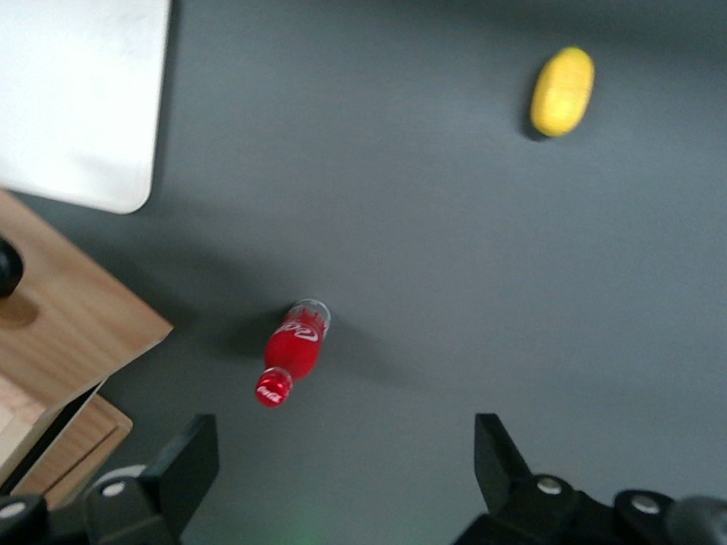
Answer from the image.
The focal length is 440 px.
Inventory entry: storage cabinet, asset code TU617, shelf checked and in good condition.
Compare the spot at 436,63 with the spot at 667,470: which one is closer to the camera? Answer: The spot at 436,63
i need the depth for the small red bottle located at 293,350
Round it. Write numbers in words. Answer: Forty-two centimetres
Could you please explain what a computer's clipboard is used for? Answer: It temporarily holds copied or cut content so that it can be pasted elsewhere.
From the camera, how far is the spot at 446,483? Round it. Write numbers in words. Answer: Sixty centimetres
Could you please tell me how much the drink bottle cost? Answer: The photo can't show that.
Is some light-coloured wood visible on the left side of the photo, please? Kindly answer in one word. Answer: Yes
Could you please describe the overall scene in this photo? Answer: The photo looks down on a plain grey surface with a few objects spread across it, including a red bottle lying down and a yellow oval object. A light wooden item and a pale flat panel with a rounded corner are partly visible on the left. Black gripper parts show along the bottom edge.
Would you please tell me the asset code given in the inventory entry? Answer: TU617
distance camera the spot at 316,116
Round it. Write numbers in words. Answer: Forty-nine centimetres
